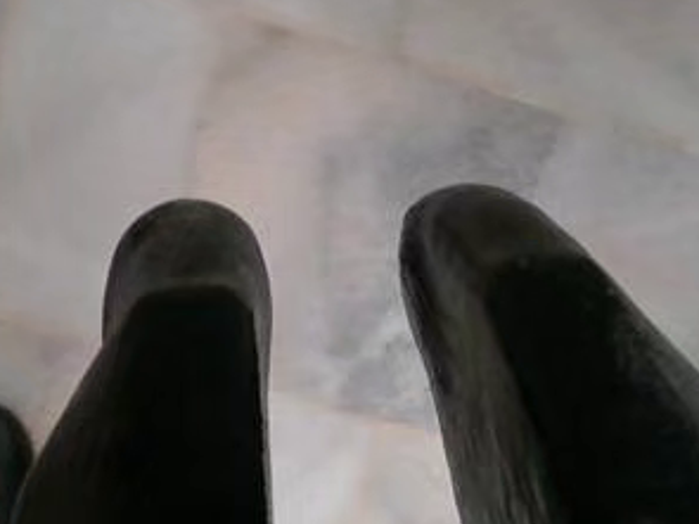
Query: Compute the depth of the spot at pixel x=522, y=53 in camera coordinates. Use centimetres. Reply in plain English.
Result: 71.4 centimetres.
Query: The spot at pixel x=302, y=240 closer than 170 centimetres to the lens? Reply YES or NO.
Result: YES
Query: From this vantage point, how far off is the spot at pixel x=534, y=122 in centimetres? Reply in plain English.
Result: Roughly 71.5 centimetres from the viewpoint.
